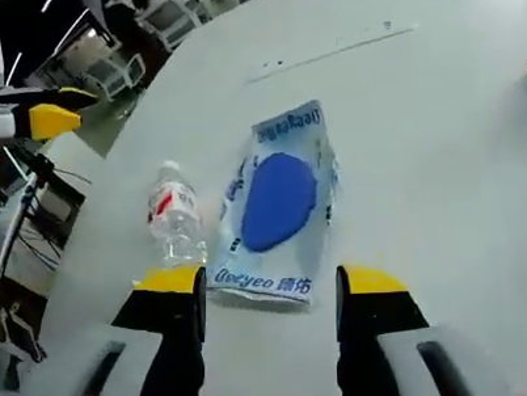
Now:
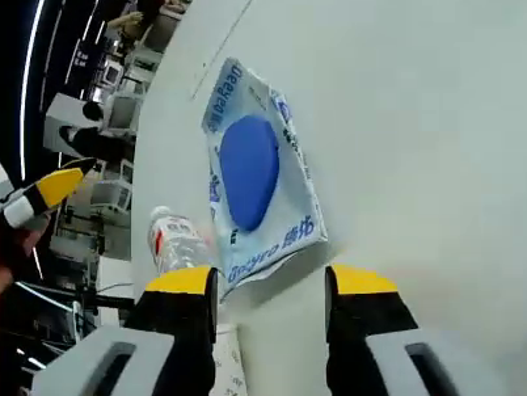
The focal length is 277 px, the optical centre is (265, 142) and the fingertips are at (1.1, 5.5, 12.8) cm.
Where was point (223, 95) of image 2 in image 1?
[290, 123]
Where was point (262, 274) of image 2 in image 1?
[250, 295]
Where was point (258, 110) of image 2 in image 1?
[313, 164]
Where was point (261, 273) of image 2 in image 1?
[249, 294]
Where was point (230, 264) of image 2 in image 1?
[221, 263]
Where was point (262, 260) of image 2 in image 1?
[255, 285]
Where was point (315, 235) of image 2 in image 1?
[308, 296]
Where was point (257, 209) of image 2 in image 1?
[267, 241]
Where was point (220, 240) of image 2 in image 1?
[220, 237]
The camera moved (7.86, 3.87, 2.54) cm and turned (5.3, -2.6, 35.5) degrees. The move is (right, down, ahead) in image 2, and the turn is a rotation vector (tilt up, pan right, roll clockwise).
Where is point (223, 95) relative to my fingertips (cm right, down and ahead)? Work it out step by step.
Same point in image 1: (290, 123)
Lens distortion: small
With the camera's turn undone = (290, 123) rotated by (-5.3, 2.6, -35.5) degrees = (294, 132)
Parallax in x = 294 - 223 = 71 px
Pixels from centre = 294 - 265 = 29 px
Depth = (focal length × move right - pixels from centre × move ahead) / parallax = (277 × 7.86 - 29 × 2.54) / 71 = (2177.22 - 73.66) / 71 = 2103.56 / 71 = 29.6 cm
Right of the camera ≈ -4.6 cm
Down from the camera ≈ -5.2 cm
Offset = (right, down, depth) - fingertips = (-4.6, -5.2, 29.6) - (1.1, 5.5, 12.8) = (-5.7, -10.7, 16.8) cm
Between the fingers? no
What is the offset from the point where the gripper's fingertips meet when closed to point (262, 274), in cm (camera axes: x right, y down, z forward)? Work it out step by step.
Same point in image 1: (250, 295)
Lens distortion: too large to triangulate
Depth by eye ≈ 16.4 cm
Right of the camera ≈ -0.2 cm
Down from the camera ≈ 8.5 cm
Offset = (right, down, depth) - fingertips = (-0.2, 8.5, 16.4) - (1.1, 5.5, 12.8) = (-1.3, 3.0, 3.6) cm
Between the fingers? no
